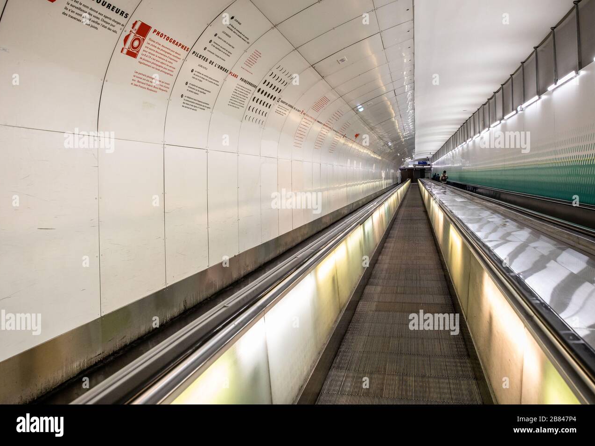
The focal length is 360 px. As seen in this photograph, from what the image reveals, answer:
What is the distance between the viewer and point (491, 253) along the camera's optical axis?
11.8ft

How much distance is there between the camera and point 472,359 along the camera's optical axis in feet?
11.5

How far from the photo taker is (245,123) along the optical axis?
688cm

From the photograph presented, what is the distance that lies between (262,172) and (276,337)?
5.83m

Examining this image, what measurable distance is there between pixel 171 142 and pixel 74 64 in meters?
1.66

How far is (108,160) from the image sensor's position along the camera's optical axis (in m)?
4.01

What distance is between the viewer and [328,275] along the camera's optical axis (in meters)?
4.01

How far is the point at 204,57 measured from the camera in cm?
487

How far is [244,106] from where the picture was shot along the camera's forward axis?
653 centimetres

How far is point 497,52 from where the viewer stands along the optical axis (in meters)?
10.6

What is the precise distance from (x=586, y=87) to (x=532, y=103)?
13.3 feet

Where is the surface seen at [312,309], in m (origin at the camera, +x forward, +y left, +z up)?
(3.31, -0.14, -0.79)

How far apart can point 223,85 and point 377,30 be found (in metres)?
3.11

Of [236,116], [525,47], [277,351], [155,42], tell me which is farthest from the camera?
[525,47]

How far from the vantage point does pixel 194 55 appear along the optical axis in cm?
471

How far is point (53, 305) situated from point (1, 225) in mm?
903

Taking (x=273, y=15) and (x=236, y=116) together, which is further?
(x=236, y=116)

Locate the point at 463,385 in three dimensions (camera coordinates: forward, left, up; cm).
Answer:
(312, -144, -141)

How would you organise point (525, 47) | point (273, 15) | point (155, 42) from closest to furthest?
point (155, 42) < point (273, 15) < point (525, 47)

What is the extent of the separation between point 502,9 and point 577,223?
16.0 feet

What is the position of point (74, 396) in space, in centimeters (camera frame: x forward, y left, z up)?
(345, 214, -167)
